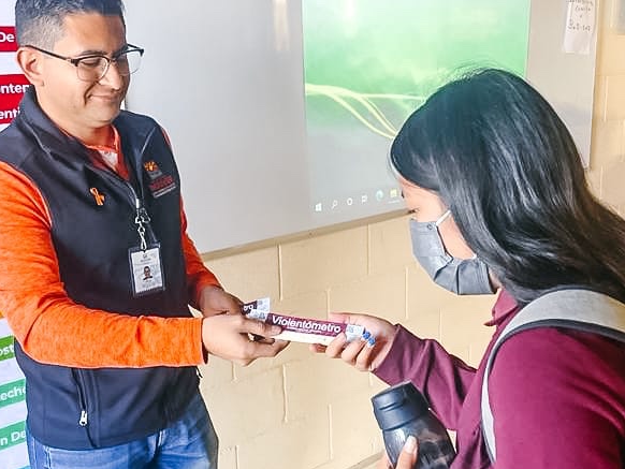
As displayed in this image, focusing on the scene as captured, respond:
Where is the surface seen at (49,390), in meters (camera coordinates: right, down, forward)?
(-0.47, 0.28, 1.44)

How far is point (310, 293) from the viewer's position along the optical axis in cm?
239

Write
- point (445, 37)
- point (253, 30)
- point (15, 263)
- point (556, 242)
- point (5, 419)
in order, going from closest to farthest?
point (556, 242), point (15, 263), point (5, 419), point (253, 30), point (445, 37)

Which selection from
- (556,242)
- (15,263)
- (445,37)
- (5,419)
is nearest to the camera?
(556,242)

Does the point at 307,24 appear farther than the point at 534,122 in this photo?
Yes

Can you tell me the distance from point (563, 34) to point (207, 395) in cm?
191

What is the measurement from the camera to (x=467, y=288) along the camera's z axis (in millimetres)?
1323

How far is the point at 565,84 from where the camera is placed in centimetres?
311

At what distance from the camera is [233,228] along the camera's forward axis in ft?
6.97

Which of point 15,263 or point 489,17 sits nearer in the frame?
point 15,263

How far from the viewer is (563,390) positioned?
2.53 ft

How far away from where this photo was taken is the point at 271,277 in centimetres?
227

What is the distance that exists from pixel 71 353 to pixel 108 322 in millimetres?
77

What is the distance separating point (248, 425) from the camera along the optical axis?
7.52 feet

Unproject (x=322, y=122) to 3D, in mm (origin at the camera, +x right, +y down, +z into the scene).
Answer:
(29, -310, 2310)

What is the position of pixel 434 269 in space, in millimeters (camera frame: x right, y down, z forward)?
(205, 60, 1373)

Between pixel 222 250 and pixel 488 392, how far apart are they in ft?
4.38

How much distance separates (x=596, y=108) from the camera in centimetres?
334

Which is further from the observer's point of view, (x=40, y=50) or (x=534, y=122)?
(x=40, y=50)

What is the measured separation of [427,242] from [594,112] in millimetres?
2306

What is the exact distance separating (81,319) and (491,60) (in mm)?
1934

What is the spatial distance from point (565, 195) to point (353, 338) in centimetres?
49

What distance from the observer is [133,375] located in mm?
1461
